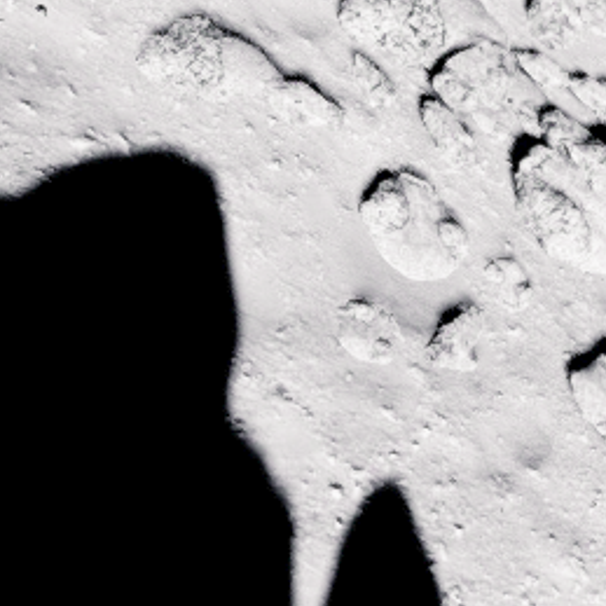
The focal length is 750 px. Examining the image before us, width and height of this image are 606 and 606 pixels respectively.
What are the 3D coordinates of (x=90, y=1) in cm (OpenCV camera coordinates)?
(-148, -219, 588)

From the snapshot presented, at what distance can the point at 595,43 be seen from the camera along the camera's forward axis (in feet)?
30.0

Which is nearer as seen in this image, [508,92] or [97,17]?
[97,17]

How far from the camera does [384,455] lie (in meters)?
5.07

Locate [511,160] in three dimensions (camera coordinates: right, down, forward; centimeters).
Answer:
(210, -142, 726)

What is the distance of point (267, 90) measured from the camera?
6.07 meters

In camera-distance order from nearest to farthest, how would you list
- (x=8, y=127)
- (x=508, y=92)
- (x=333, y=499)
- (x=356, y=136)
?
(x=333, y=499), (x=8, y=127), (x=356, y=136), (x=508, y=92)

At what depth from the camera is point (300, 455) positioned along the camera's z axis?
482 centimetres

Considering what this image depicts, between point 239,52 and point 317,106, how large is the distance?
2.32 ft

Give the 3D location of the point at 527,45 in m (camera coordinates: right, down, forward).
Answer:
(2.63, -2.98, 8.43)

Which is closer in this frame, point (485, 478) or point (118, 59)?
point (485, 478)

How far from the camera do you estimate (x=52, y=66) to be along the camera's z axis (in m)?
5.46

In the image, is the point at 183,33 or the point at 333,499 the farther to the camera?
the point at 183,33

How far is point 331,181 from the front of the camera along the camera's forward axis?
6060mm

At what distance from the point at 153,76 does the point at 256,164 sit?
3.08 ft

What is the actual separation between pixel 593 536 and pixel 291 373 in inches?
107

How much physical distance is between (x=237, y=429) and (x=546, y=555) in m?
2.47

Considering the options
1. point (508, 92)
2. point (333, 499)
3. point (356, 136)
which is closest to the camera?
point (333, 499)

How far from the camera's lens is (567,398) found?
19.8 ft

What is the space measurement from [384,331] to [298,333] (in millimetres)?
695

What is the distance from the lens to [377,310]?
5.61 m

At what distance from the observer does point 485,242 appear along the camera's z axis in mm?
6514

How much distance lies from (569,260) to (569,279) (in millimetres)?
179
